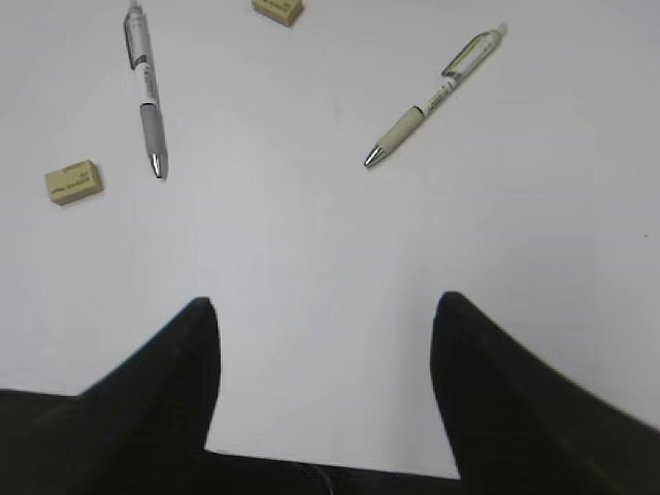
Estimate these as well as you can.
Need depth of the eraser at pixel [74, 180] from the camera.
about 13.7 inches
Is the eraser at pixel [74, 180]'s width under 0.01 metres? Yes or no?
no
